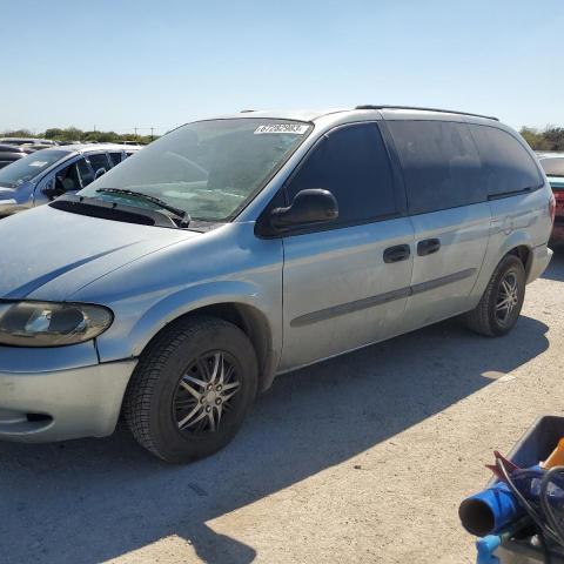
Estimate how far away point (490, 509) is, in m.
2.00
